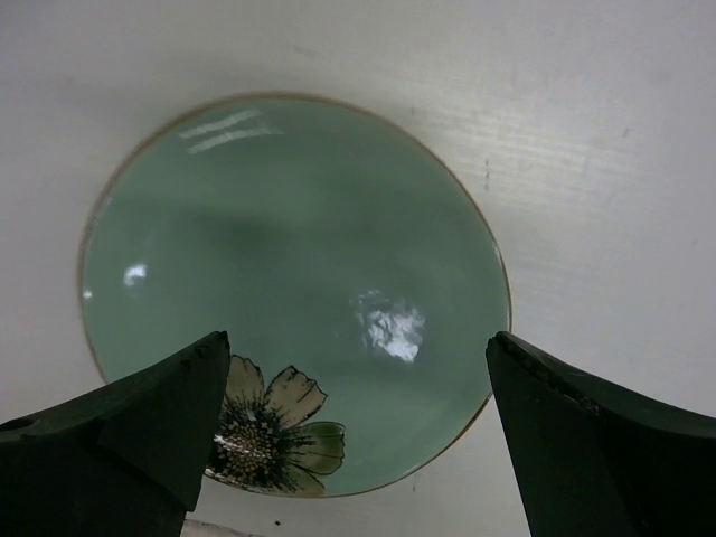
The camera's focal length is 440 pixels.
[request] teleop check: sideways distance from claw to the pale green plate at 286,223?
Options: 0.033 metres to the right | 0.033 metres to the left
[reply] 0.033 metres to the left
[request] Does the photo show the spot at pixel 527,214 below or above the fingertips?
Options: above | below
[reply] above
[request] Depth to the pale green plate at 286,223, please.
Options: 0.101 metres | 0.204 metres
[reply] 0.204 metres
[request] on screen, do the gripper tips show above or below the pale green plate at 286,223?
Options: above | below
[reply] below
